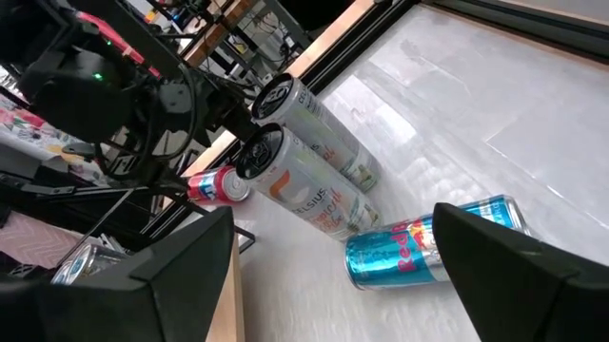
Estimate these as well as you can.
> When you look at this photo, can you tell me which of the two, the spot at pixel x=51, y=140 or the spot at pixel x=380, y=106, is positioned farther away from the camera that took it? Use a full sentence.
Looking at the spot at pixel x=51, y=140 and the spot at pixel x=380, y=106, the one further back is the spot at pixel x=51, y=140.
> farther from camera: the spot at pixel x=498, y=130 or the spot at pixel x=463, y=89? Use a full sentence.
When the spot at pixel x=498, y=130 and the spot at pixel x=463, y=89 are compared by camera distance, the farther is the spot at pixel x=463, y=89.
> camera to the spot at pixel x=331, y=133 longer than camera to the spot at pixel x=149, y=265?
yes
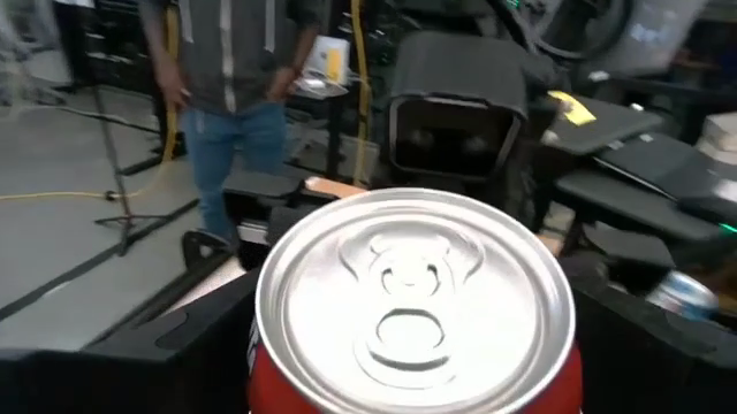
> When you look at this photo, can you tell me which of the two, the spot at pixel x=217, y=365 or the spot at pixel x=483, y=151, is positioned farther away from the camera that took it? Use a full sentence.
Looking at the spot at pixel x=217, y=365 and the spot at pixel x=483, y=151, the one further back is the spot at pixel x=483, y=151.
> farther from camera: the spot at pixel x=390, y=240 or the spot at pixel x=335, y=131? Use a full sentence.
When the spot at pixel x=390, y=240 and the spot at pixel x=335, y=131 are compared by camera distance, the farther is the spot at pixel x=335, y=131.
> camera to the spot at pixel x=134, y=53 longer than camera to the spot at pixel x=644, y=155?
yes
